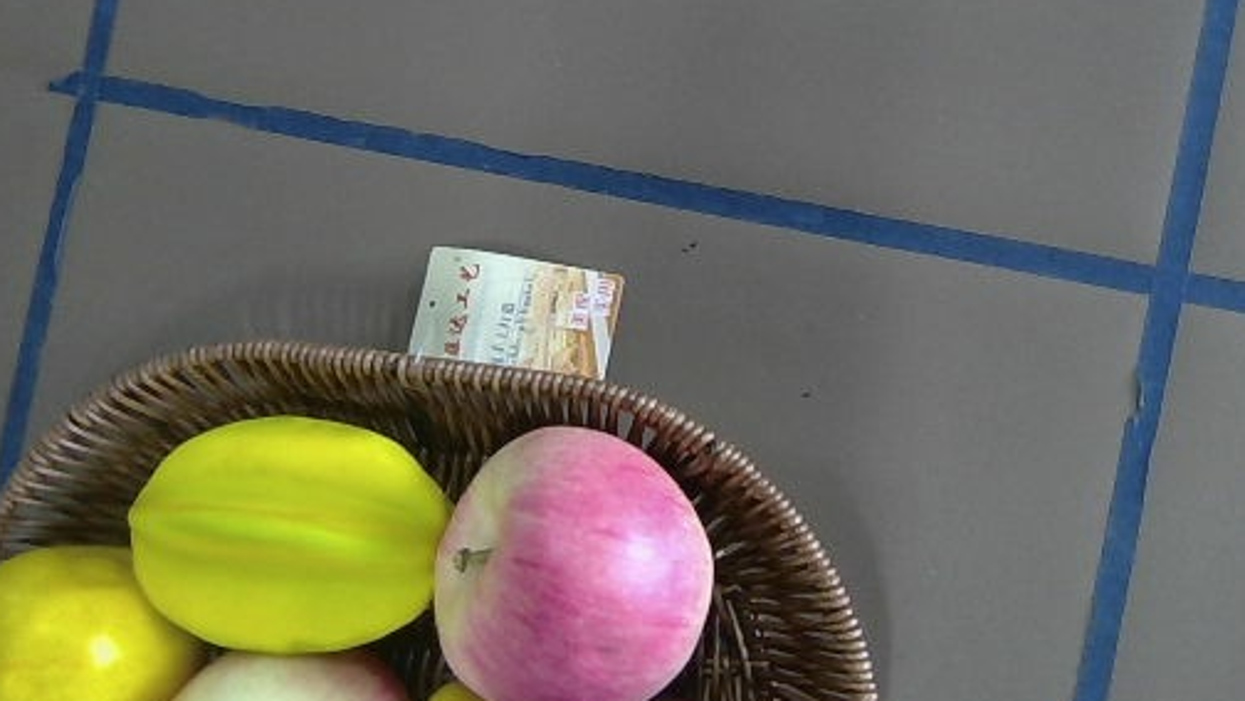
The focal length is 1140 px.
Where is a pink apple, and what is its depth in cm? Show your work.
Pixel: (576, 568)
Opposite edges: (435, 573), (712, 573)
Size in the image = 712 - 435 = 277 px
Real size ≈ 8.0 cm
Distance from the camera = focal length × real size / size in the image = 1140 × 8.0 / 277 = 32.9 cm
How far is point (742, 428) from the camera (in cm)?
39.4
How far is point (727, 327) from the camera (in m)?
0.40
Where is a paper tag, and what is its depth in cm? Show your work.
Pixel: (492, 309)
Opposite edges: (421, 298), (614, 324)
Size in the image = √((614 - 421)² + (324 - 298)²) = 195 px
Real size ≈ 7.1 cm
Distance from the camera = focal length × real size / size in the image = 1140 × 7.1 / 195 = 41.5 cm
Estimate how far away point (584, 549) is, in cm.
31.0
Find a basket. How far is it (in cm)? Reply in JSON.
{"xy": [779, 667], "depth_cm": 36.6}
